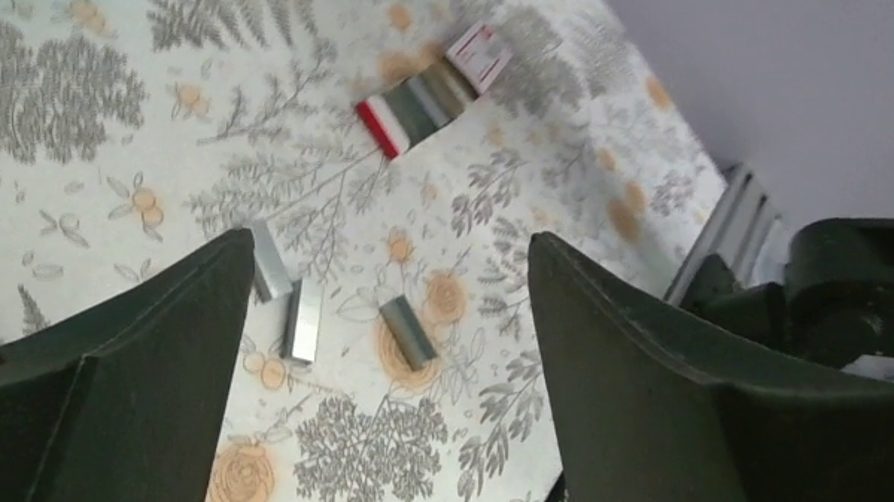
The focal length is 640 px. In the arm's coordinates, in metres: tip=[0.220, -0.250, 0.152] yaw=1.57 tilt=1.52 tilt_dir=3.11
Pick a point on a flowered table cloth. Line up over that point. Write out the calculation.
Flowered table cloth: at (32, 133)
Spot straight below the gripper: (165, 390)
Offset right in the picture ≈ -0.076 m
Offset up in the picture ≈ 0.085 m
Picture right, in the arm's axes = (cos(yaw), sin(yaw)) = (cos(1.57), sin(1.57)) = (0.001, 1.000)
Picture up, in the arm's axes = (-sin(yaw), cos(yaw)) = (-1.000, 0.001)
Move = offset right * picture right + offset up * picture up = -0.076 * (0.001, 1.000) + 0.085 * (-1.000, 0.001) = (-0.085, -0.076) m
Target = tip + move = (0.220, -0.250) + (-0.085, -0.076) = (0.135, -0.326) m
Length of the move = sqrt((-0.085)^2 + (-0.076)^2) = 0.114 m
Lined up before the move (within 0.02 m)? 0.114 >= 0.02, so no
